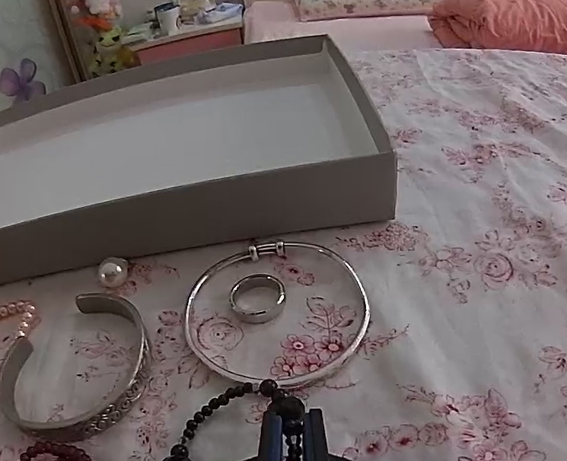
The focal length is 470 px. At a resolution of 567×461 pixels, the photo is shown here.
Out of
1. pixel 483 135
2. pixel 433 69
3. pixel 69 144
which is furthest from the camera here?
pixel 433 69

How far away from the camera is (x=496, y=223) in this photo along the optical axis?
0.660 ft

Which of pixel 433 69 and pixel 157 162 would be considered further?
pixel 433 69

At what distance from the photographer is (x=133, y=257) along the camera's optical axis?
0.212 m

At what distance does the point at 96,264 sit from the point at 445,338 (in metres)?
0.159

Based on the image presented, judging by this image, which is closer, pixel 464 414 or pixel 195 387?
pixel 464 414

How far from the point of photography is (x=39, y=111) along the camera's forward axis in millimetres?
367

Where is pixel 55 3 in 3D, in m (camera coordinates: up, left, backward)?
(1.152, 1.093, -1.908)

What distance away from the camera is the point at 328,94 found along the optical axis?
0.327 metres

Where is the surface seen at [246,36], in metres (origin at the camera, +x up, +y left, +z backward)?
(0.755, 0.140, -1.703)

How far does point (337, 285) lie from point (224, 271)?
1.93 inches

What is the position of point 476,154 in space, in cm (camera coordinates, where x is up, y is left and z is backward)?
(4.6, -10.8, -25.0)

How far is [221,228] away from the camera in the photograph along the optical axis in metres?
0.205

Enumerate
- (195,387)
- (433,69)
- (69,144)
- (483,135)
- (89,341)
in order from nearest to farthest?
(195,387) → (89,341) → (483,135) → (69,144) → (433,69)

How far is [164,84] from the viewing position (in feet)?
1.197

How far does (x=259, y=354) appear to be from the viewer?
0.162m

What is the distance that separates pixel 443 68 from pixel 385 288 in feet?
0.859

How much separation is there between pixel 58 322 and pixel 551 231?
0.226 m

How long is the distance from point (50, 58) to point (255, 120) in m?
2.051

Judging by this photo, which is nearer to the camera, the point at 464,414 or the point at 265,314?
the point at 464,414

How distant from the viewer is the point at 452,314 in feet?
0.537

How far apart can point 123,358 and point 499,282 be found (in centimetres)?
15.1

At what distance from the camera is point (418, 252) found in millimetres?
192
